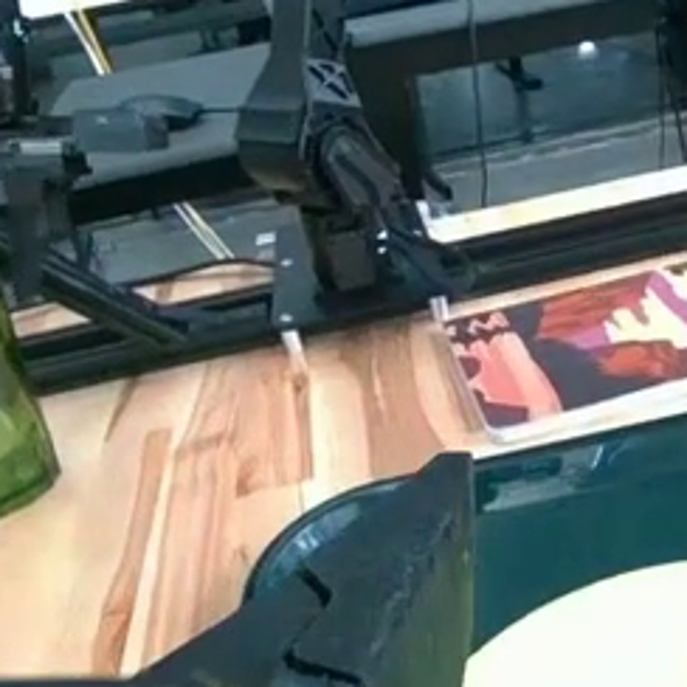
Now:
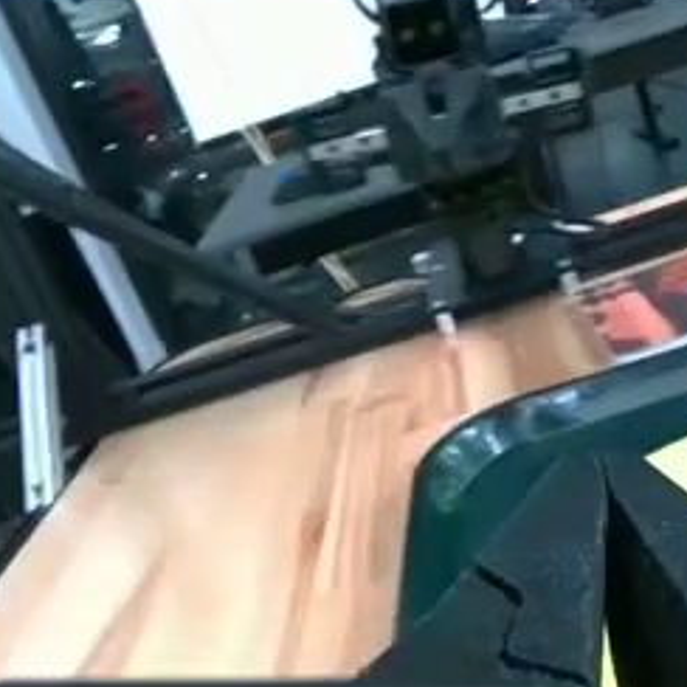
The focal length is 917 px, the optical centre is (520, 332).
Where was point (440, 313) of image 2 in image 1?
[286, 330]
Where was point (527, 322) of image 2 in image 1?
[388, 351]
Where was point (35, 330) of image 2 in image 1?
out of view
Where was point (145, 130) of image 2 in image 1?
out of view
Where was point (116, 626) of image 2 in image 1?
out of view
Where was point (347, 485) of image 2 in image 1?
[160, 570]
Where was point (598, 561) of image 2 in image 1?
on the gripper
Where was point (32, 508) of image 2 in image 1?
out of view
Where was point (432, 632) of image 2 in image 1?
on the gripper
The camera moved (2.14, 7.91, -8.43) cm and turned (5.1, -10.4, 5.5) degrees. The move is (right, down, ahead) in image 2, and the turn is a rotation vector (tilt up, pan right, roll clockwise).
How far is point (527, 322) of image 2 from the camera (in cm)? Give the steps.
In image 1: (388, 351)
Lens distortion: small
Corrected for the turn = (388, 351) rotated by (-5.1, 10.4, -5.5) degrees = (561, 437)
Shift in y = 437 - 322 = 115 px
Pixels from centre = 437 - 332 = 105 px
Depth = (focal length · move down - pixels from centre · move ahead) / shift = (917 · 7.91 - 105 · (-8.43)) / 115 = (7253.47 - (-885.15)) / 115 = 8138.62 / 115 = 70.8 cm
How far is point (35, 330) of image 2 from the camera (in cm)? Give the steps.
In image 1: out of view, so can't triangulate
Depth ≈ 70.8 cm
